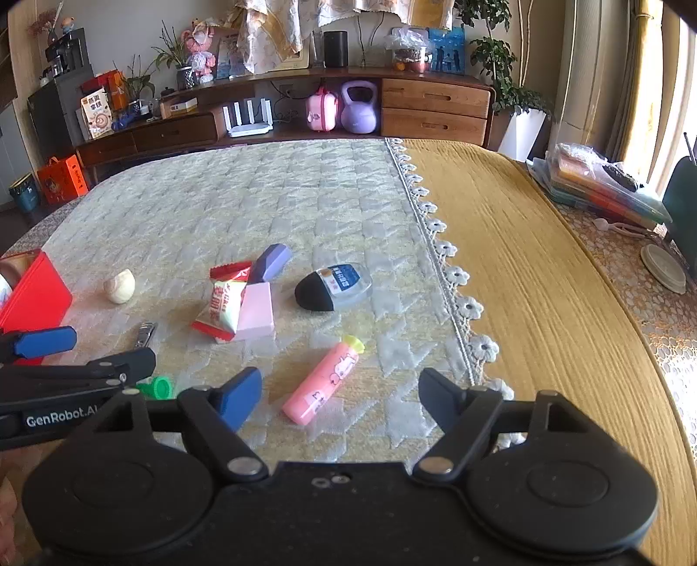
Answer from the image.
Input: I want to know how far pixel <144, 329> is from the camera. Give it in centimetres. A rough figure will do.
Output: Pixel <144, 329> sits about 22 cm away.
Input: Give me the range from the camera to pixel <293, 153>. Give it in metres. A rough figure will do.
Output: That's 0.44 m.
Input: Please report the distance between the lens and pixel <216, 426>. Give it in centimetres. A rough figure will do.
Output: I'd say 7 cm.
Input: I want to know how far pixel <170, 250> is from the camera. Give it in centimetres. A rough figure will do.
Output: 29 cm or so.
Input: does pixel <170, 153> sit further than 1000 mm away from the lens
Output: Yep.
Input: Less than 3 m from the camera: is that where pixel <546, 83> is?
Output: Yep.
